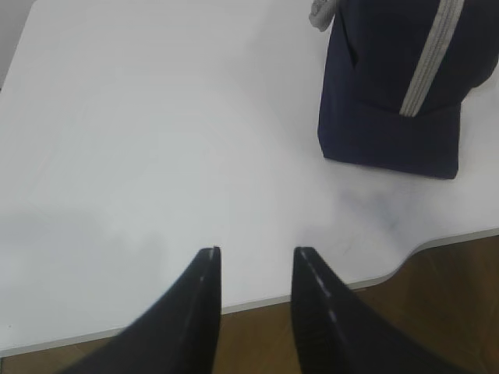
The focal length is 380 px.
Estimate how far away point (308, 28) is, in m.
0.580
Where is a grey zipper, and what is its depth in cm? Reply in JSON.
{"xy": [430, 68], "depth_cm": 29.3}
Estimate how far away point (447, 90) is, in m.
0.310
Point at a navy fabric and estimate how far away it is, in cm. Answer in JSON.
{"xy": [378, 37], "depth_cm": 29.2}
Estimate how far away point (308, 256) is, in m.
0.108
